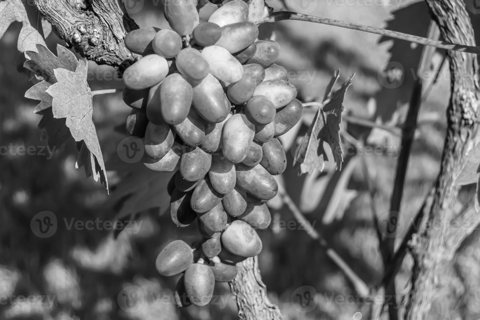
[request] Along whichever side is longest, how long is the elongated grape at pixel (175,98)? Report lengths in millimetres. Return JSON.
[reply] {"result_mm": 26}
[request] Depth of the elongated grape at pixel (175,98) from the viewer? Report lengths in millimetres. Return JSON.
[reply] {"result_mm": 282}
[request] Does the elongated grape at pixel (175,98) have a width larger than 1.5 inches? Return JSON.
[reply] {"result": false}
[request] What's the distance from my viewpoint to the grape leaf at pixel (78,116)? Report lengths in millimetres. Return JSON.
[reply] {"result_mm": 318}
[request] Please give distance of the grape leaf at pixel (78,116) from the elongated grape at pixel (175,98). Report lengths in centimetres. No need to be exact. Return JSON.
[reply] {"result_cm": 7}
